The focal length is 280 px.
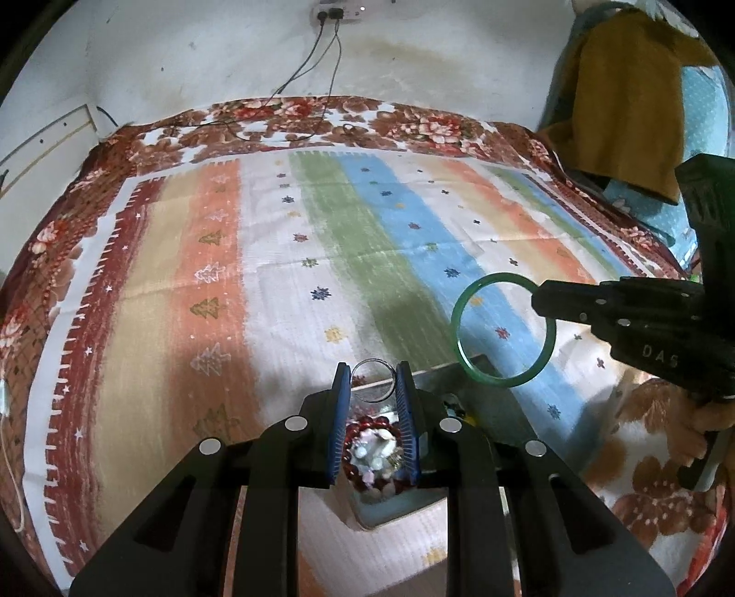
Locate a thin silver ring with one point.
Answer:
[379,361]

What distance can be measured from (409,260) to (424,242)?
0.058 meters

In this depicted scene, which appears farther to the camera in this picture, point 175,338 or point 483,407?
point 175,338

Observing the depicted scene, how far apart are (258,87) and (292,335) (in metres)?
1.005

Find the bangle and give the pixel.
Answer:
(464, 358)

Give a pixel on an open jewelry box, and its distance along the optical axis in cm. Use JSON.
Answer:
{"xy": [487, 400], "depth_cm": 21.7}

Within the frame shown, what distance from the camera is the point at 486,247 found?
1.511ft

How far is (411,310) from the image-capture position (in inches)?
13.14

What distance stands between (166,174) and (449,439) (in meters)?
0.738

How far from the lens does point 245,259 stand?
13.53 inches

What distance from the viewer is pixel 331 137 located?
73.5 cm

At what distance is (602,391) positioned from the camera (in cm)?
27.8

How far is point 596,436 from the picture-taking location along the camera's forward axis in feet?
0.772

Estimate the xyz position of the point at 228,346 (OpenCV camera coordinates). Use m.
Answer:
(-0.144, 0.042, 0.254)

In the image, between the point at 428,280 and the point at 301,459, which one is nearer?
the point at 301,459

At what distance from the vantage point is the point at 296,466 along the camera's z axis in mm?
67

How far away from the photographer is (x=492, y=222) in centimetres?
53.0

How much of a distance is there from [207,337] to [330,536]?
0.220 meters

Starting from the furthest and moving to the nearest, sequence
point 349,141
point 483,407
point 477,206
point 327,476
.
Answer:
point 349,141
point 477,206
point 483,407
point 327,476

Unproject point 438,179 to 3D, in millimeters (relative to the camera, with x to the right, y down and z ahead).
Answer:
(164, -306, 636)

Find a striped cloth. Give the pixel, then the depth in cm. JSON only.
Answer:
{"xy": [321, 239], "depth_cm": 39.7}
